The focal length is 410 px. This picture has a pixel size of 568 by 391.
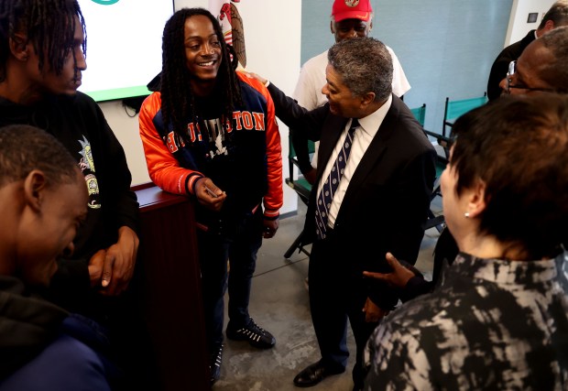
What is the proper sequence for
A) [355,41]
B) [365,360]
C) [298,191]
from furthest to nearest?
[298,191], [355,41], [365,360]

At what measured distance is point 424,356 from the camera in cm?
67

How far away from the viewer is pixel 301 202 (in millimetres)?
4062

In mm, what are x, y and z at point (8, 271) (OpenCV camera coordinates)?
(-435, 120, 654)

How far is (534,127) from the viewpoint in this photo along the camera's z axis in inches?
24.5

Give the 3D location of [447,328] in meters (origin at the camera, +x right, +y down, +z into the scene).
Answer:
(0.26, 0.21, 0.66)

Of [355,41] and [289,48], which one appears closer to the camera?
[355,41]

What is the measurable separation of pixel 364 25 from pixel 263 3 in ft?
2.69

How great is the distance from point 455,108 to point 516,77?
262 centimetres

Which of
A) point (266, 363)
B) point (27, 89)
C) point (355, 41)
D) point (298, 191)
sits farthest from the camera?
point (298, 191)

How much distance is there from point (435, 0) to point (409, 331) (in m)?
4.67

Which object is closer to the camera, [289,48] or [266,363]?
[266,363]

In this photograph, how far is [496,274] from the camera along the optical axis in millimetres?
672

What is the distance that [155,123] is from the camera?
1669 mm

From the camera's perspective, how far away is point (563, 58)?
3.76 feet

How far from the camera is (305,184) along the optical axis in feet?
9.75

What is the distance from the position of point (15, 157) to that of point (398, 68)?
250cm

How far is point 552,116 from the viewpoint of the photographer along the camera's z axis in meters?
0.62

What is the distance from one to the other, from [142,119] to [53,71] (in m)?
0.63

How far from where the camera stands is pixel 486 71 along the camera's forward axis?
18.0 feet

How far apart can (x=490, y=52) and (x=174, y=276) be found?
5.27 metres

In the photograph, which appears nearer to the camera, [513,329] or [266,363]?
[513,329]

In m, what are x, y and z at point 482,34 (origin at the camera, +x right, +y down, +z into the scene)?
(2.43, -1.97, 5.07)
